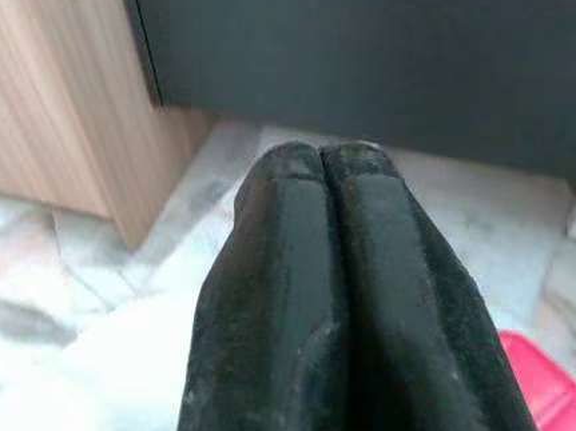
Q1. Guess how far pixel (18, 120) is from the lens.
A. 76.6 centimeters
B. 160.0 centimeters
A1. A

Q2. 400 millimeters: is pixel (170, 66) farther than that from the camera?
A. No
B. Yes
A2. B

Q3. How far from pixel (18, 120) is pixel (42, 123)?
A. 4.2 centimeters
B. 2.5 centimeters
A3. A

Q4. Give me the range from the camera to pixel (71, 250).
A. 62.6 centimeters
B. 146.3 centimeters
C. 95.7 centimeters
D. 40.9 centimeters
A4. C

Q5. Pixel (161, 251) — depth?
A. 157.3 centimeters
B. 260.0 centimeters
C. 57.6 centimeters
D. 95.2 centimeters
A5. D

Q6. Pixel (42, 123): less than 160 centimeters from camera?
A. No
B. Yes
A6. B

